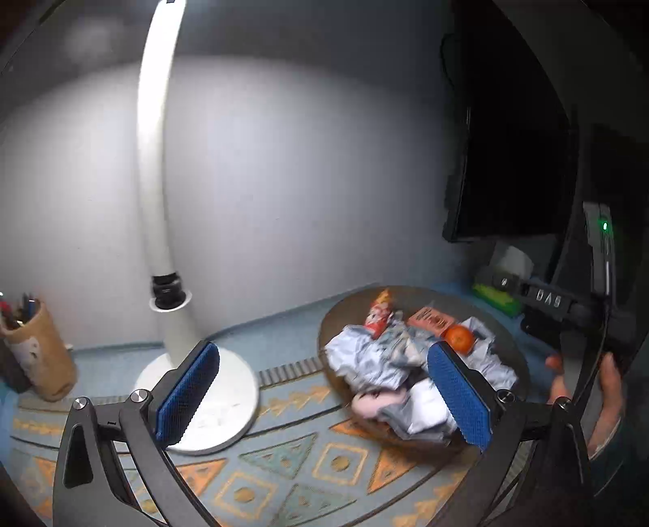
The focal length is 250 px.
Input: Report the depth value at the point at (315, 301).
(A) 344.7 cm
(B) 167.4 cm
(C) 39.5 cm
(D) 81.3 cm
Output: (C)
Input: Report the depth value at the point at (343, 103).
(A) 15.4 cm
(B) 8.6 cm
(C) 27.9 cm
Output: (C)
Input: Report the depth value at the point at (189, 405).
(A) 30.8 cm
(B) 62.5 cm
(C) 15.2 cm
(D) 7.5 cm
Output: (D)
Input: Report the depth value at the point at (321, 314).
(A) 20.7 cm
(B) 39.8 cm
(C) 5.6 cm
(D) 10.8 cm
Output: (B)
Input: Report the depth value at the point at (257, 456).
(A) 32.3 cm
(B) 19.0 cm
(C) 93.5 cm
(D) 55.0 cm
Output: (B)
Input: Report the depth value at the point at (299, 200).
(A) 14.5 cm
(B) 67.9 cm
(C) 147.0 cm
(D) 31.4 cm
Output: (D)
